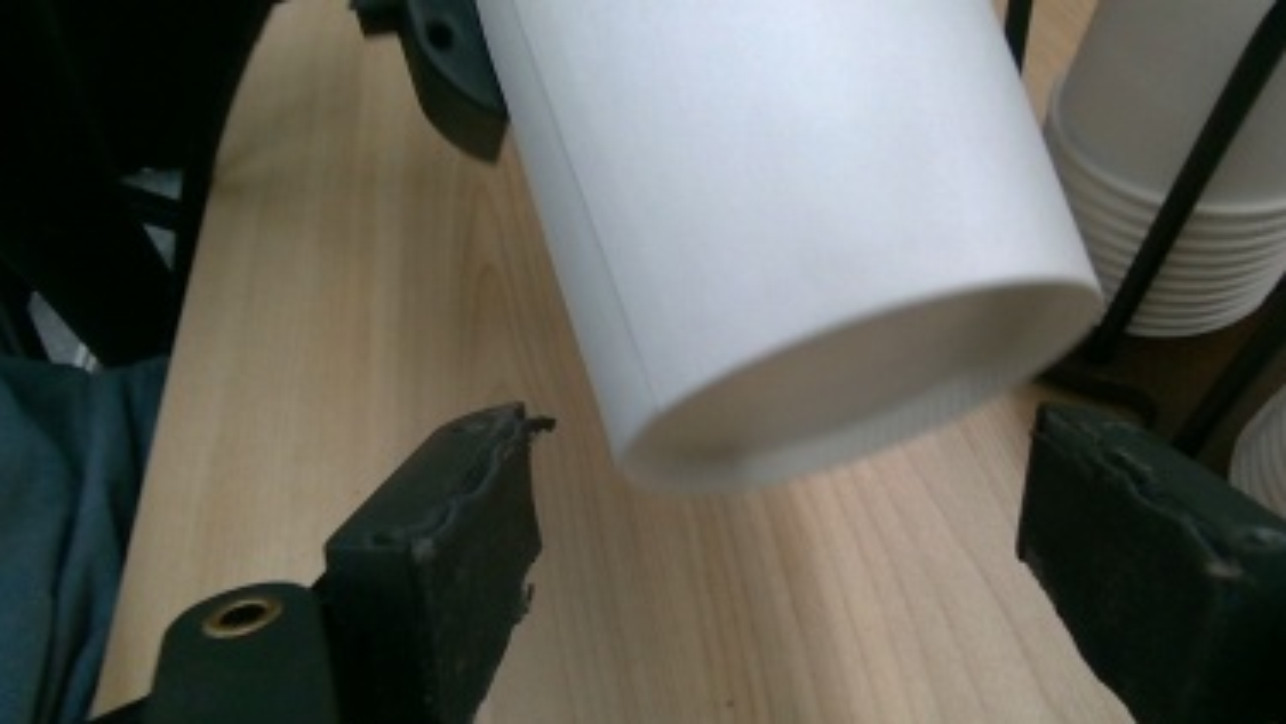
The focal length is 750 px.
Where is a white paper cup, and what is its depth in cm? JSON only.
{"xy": [817, 248], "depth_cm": 7.2}
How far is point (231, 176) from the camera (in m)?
0.341
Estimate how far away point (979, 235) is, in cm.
7.4
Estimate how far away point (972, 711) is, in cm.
18.3
